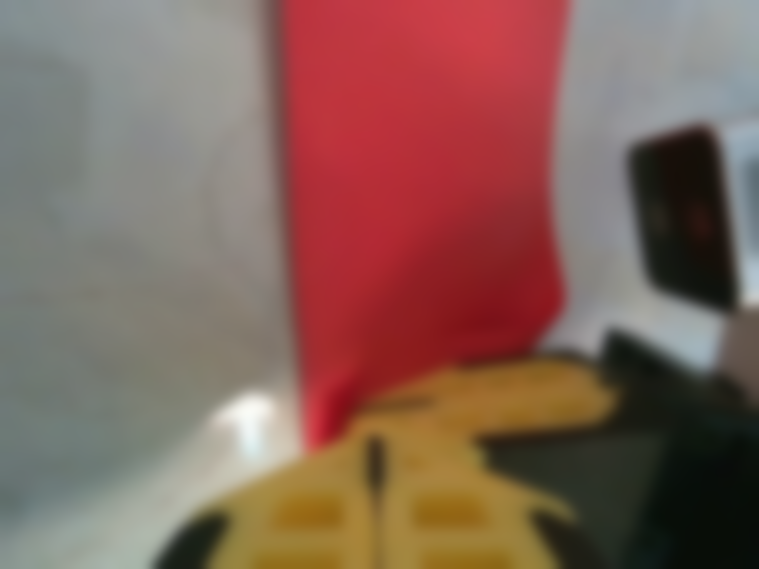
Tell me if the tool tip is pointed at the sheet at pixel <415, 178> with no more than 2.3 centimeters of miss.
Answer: no
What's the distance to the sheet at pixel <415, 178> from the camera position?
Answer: about 11.4 centimeters
